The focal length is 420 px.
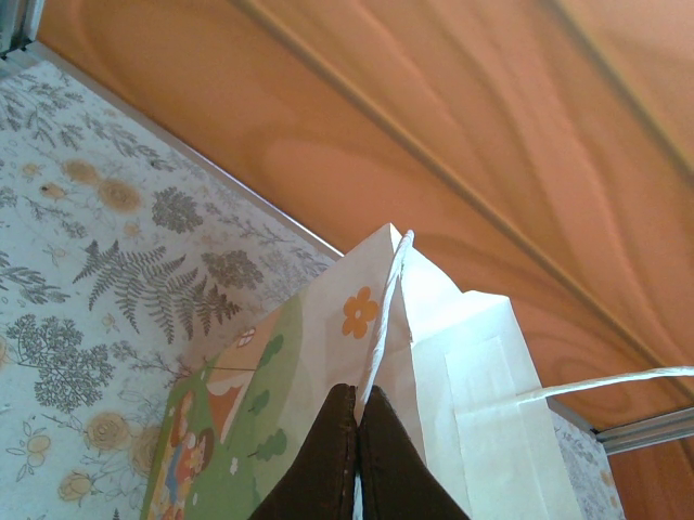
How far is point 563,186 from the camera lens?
534 mm

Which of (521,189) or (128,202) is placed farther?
(521,189)

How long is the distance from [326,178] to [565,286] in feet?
1.316

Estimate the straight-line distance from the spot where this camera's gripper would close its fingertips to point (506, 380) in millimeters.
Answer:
170

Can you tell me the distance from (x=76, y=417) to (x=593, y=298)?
68.2 centimetres

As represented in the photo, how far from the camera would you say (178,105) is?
52.3 centimetres

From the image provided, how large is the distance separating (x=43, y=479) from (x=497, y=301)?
12.53 inches

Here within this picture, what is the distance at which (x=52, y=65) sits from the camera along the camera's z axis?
1.500ft

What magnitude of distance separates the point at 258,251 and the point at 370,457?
0.467 m

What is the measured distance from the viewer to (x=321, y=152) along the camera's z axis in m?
0.544

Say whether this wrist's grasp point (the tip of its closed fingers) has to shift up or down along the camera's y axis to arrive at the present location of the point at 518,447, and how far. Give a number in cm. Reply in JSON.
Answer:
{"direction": "down", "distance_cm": 6.8}

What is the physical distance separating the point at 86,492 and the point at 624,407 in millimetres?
918

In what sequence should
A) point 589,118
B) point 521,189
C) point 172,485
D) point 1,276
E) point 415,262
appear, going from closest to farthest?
point 415,262 → point 172,485 → point 1,276 → point 589,118 → point 521,189

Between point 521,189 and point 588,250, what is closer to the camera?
point 521,189

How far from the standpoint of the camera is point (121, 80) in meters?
0.510

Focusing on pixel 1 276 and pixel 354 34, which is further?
pixel 354 34

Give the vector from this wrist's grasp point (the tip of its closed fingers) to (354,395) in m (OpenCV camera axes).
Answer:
(0.000, -0.005, -0.010)

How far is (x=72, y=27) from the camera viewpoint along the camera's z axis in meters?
0.475

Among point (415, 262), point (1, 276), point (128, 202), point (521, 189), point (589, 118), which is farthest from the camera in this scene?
point (521, 189)

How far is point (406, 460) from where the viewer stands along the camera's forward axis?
2.41 inches

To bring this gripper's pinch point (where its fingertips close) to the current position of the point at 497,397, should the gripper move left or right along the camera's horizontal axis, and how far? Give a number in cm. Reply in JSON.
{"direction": "right", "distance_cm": 8.2}

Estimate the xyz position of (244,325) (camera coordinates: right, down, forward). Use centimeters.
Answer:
(-10.8, 7.0, 44.6)

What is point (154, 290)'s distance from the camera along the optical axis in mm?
401

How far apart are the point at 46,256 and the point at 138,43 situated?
27.5cm

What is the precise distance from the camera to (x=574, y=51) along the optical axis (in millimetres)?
430

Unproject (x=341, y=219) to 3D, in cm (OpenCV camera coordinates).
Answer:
(-0.9, -5.7, 61.3)

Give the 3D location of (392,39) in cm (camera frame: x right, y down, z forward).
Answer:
(4.7, -23.2, 44.5)
